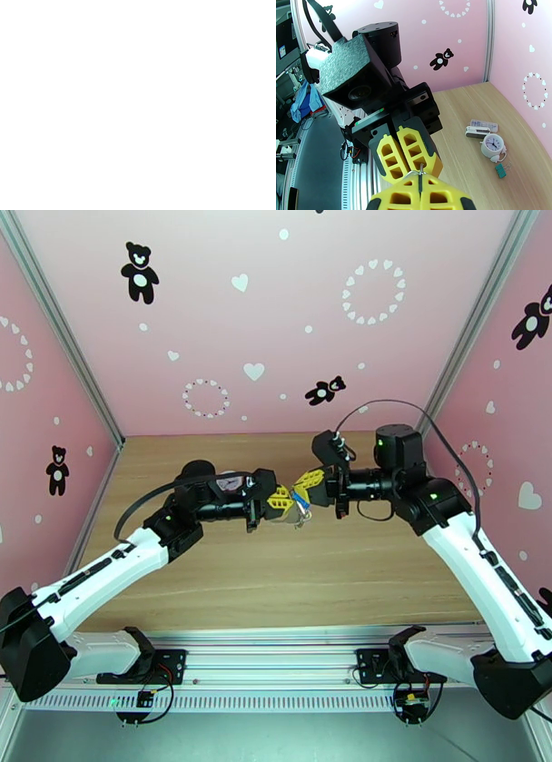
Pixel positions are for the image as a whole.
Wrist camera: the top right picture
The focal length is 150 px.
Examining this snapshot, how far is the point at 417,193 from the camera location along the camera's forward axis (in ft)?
0.221

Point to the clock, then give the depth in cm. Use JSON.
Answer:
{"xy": [492, 145], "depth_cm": 47.7}

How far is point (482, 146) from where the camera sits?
0.491 m

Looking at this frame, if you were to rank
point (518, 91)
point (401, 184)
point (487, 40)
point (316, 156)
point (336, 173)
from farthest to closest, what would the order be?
1. point (487, 40)
2. point (518, 91)
3. point (316, 156)
4. point (336, 173)
5. point (401, 184)

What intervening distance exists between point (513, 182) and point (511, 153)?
0.125 metres

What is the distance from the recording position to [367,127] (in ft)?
0.480

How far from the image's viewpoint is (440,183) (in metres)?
0.076

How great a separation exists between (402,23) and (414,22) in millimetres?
59

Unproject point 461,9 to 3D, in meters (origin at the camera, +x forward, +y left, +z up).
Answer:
(0.596, -0.225, 0.517)

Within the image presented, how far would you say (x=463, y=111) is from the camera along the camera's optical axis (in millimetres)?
669

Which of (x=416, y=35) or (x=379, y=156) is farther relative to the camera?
(x=416, y=35)

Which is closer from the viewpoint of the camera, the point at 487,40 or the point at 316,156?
the point at 316,156

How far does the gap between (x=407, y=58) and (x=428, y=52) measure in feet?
0.390

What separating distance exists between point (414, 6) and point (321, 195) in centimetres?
92.0

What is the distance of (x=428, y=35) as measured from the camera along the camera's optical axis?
26.25 inches

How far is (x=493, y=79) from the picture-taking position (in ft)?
2.676

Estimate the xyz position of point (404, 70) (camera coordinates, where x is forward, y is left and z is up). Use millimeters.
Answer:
(760, 81, 201)

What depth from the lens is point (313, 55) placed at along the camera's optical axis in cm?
28.3
